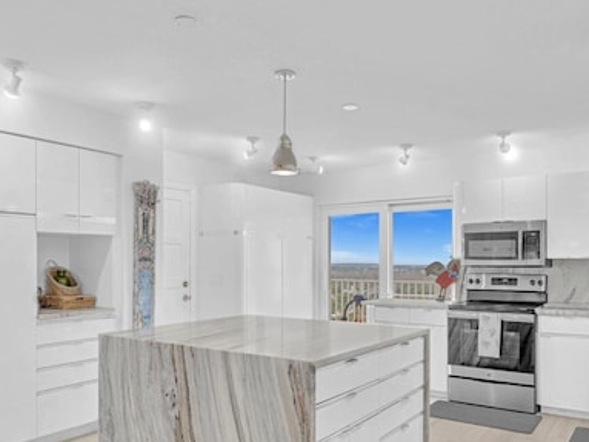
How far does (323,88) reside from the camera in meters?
3.74

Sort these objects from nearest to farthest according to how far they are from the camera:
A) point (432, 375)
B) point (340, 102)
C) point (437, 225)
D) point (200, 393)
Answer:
point (200, 393) < point (340, 102) < point (432, 375) < point (437, 225)

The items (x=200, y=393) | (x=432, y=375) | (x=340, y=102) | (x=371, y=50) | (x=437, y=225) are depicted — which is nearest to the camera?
(x=200, y=393)

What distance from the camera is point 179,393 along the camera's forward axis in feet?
8.45

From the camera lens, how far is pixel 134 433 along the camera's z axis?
9.18 feet

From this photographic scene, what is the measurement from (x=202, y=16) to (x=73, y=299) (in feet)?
8.31

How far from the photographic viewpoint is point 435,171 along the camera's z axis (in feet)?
19.1

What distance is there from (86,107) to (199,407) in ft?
8.91

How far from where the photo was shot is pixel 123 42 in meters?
3.05

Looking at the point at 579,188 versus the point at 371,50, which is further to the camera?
the point at 579,188

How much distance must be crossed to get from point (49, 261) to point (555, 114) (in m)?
4.22

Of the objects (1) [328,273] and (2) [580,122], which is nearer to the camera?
(2) [580,122]

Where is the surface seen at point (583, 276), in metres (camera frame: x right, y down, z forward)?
(2.70, 0.52, 4.84)

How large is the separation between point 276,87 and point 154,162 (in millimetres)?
1554

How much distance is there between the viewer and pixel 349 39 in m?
2.95

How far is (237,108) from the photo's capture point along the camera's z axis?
4227mm

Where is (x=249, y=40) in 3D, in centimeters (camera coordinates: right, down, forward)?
(-23, -95, 300)

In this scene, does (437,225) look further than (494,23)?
Yes

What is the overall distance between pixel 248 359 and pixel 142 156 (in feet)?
9.27

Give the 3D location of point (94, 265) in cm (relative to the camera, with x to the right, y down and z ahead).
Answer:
(-164, 38, 445)

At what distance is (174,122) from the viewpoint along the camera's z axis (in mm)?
4649

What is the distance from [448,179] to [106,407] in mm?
4146

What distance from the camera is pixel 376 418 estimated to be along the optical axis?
2.62 m
